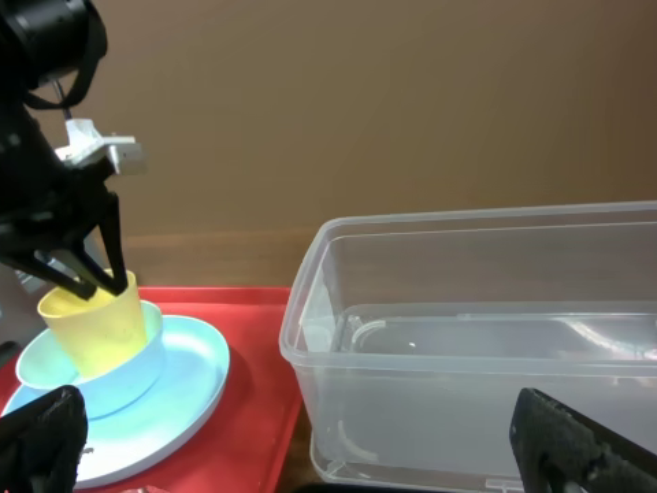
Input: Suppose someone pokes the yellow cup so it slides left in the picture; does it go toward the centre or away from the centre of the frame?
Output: Away from the centre.
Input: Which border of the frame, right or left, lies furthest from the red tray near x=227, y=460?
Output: Right.
